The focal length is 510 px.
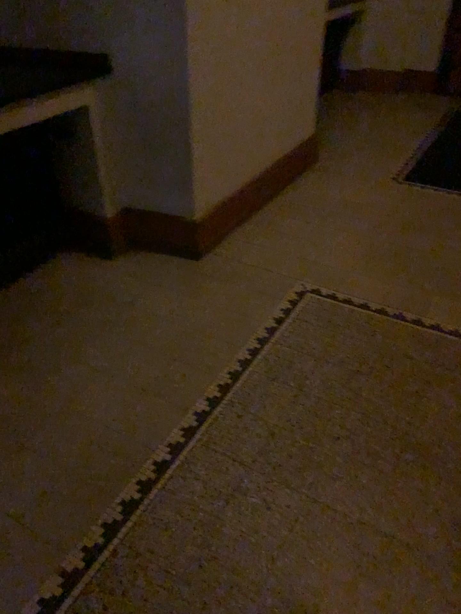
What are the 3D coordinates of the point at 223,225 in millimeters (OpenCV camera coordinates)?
(-35, -423, 2861)

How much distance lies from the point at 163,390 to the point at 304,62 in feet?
8.08

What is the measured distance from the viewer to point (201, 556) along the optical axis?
4.60 feet

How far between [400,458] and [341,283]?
104cm

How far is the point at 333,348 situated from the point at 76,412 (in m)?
1.05

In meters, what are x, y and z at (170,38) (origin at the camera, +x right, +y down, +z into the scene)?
(-0.25, -1.11, 2.15)

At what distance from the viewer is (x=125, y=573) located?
1360mm

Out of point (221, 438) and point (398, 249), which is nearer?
point (221, 438)

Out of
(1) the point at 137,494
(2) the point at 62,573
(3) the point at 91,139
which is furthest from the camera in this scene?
(3) the point at 91,139

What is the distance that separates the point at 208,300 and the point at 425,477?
47.4 inches

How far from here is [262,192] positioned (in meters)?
3.19

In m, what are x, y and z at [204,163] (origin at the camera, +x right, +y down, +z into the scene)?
(-0.13, -0.69, 2.56)

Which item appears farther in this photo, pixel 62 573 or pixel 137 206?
pixel 137 206

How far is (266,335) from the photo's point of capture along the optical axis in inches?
86.0

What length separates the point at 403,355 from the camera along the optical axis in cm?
209

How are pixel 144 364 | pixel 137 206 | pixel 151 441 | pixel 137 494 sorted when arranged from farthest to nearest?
1. pixel 137 206
2. pixel 144 364
3. pixel 151 441
4. pixel 137 494

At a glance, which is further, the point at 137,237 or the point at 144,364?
the point at 137,237

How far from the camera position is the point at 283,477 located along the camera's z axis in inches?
63.5

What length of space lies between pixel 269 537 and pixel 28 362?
117cm

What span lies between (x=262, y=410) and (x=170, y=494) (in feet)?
1.49

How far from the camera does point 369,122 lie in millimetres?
4727

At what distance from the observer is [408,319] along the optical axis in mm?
2273

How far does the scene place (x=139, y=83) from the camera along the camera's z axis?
231cm
